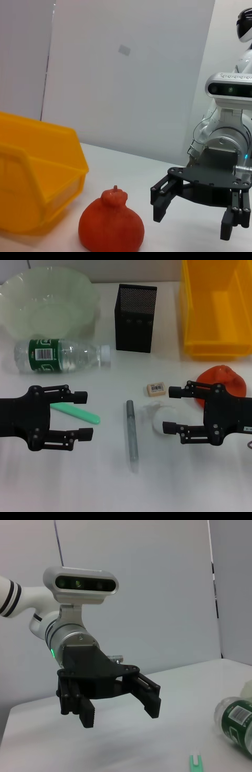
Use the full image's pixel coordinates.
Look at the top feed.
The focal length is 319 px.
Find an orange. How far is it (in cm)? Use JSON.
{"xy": [111, 227], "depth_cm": 39.1}
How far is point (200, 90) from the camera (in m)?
2.600
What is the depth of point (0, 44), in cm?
65.0
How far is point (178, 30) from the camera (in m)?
0.826
